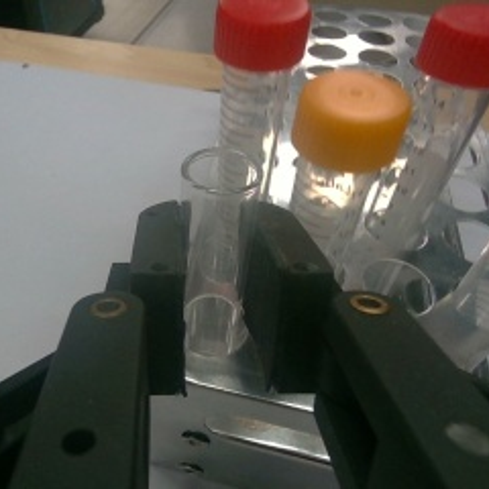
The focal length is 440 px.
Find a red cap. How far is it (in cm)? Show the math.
Pixel: (261, 25)
Edge pixels: (214, 35), (306, 35)
Apparent span = 306 - 214 = 92 px
Real span ≈ 2.0 cm
Distance from the camera = focal length × real span / apparent span = 440 × 2.0 / 92 = 9.6 cm
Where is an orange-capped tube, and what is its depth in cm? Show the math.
Pixel: (353, 109)
Edge pixels: (312, 233), (366, 71)
Apparent span = √((366 - 312)² + (233 - 71)²) = 171 px
Real span ≈ 3.3 cm
Distance from the camera = focal length × real span / apparent span = 440 × 3.3 / 171 = 8.5 cm
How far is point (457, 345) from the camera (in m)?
0.096
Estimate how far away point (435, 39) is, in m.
0.094
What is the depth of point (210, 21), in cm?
211.3
